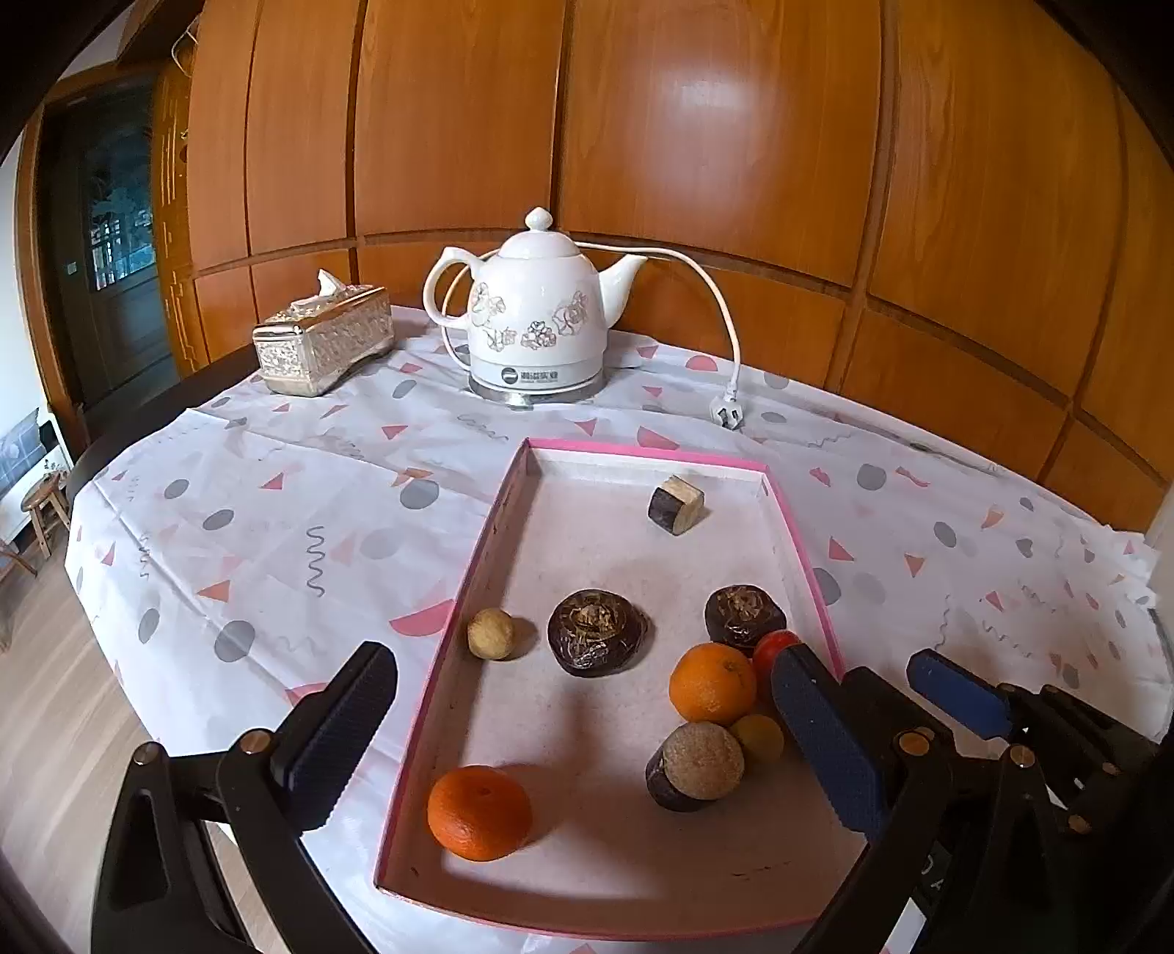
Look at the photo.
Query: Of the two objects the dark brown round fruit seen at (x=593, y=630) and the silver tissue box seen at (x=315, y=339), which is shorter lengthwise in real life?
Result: the dark brown round fruit
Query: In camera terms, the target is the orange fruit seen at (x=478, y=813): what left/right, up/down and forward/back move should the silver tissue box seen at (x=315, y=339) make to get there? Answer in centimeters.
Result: right: 27.1 centimeters, down: 29.7 centimeters, back: 30.3 centimeters
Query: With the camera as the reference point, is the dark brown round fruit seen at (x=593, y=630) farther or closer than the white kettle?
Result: closer
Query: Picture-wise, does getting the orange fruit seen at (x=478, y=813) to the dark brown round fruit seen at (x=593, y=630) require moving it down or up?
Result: up
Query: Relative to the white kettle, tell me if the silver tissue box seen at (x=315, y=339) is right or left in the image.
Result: left
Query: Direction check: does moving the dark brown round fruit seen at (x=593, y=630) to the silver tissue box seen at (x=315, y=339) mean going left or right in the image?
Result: left
